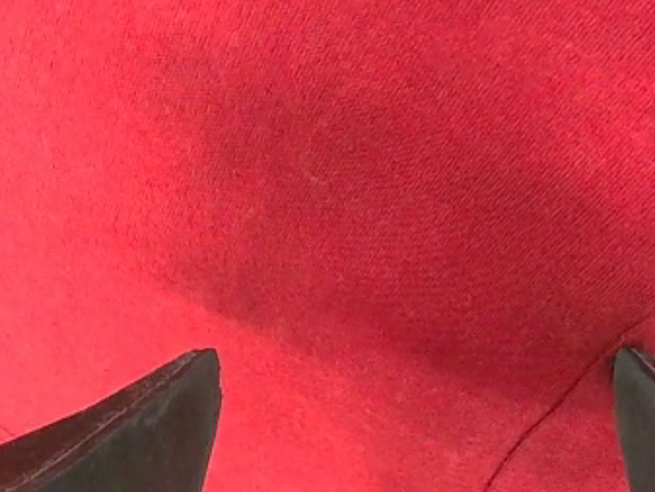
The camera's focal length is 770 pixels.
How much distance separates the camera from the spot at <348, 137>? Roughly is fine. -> approx. 134 millimeters
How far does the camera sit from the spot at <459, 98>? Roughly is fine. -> approx. 124 millimeters
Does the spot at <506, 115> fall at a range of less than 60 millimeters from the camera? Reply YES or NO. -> NO
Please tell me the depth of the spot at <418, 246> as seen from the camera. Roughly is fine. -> approx. 140 millimeters
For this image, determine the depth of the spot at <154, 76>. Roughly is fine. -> approx. 142 millimeters
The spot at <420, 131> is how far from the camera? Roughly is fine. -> approx. 129 millimeters
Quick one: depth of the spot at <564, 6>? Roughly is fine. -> approx. 112 millimeters
